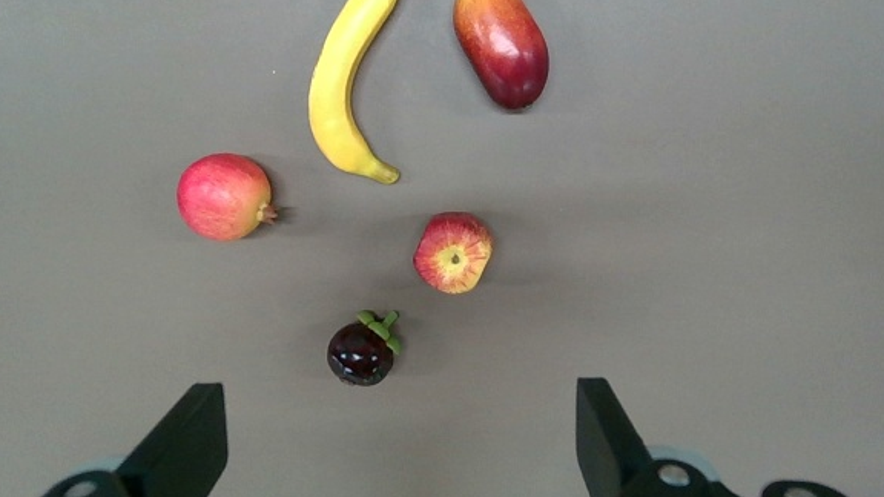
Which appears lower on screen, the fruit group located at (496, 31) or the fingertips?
The fingertips
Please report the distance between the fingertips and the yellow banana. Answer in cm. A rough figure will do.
39 cm
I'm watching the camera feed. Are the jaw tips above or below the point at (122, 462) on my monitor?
Above
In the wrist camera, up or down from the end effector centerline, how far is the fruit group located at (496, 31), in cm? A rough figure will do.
Up 14 cm
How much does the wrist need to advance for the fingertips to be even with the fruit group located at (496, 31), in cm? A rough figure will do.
33 cm
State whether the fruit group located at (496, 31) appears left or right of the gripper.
Right
